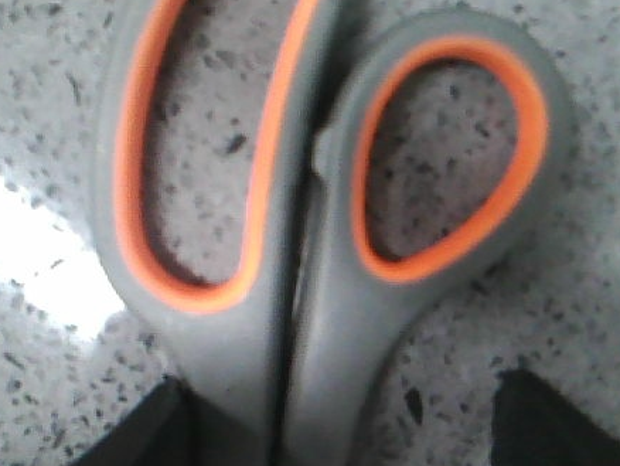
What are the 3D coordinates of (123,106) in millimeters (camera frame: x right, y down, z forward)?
(-30, -20, 115)

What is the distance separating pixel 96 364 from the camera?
0.126m

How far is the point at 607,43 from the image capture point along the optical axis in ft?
0.426

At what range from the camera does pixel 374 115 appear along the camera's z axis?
11.6 cm

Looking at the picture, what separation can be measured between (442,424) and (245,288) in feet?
0.157

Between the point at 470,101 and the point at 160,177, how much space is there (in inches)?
2.30

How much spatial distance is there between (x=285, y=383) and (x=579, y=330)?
0.191 ft

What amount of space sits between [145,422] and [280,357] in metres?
0.028

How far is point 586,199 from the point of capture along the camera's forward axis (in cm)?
13.1

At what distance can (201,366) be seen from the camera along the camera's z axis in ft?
0.386

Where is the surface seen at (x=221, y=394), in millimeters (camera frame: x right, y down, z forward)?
(-15, 27, 118)

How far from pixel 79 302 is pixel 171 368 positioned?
2.0 centimetres

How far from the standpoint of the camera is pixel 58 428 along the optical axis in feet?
0.413

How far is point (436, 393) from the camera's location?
5.17 inches

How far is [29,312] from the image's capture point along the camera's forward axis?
0.124 meters

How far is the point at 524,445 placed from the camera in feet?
0.323

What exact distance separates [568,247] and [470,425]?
3.9cm

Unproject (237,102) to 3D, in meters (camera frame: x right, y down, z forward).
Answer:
(-0.013, -0.023, 0.125)
